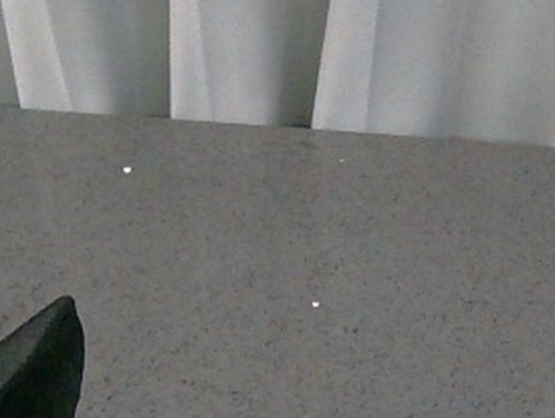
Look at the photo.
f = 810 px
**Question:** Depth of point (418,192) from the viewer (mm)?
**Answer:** Close to 591 mm.

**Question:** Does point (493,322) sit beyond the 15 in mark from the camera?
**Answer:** yes

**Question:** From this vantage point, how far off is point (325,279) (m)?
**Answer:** It's about 0.514 m away.

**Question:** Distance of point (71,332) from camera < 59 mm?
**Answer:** no

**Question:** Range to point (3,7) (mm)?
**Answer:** It's roughly 627 mm from the lens.

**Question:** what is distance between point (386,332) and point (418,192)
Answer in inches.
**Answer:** roughly 5.9 in

